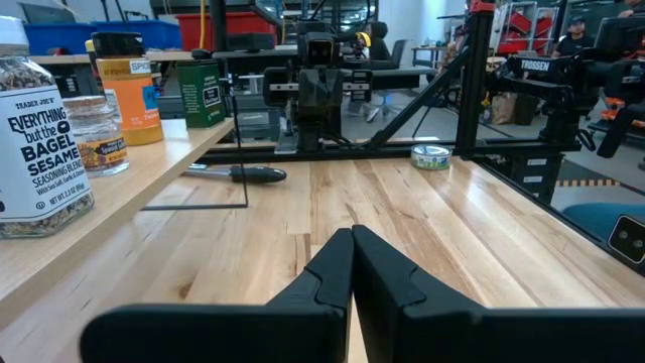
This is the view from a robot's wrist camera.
To keep clear of the lid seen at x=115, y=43, which way should the gripper head, left or right, from the camera's view? right
Suppose another picture is butted against this photo's left edge. Is the lid nearer that shared border than the opposite edge? yes
